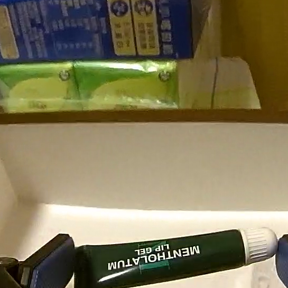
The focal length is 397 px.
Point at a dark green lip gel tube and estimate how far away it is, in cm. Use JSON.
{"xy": [162, 264], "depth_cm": 12.7}
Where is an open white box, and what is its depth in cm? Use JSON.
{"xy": [177, 160], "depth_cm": 34.5}
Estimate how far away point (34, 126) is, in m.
0.341
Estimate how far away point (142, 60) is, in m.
0.449
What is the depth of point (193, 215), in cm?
37.8
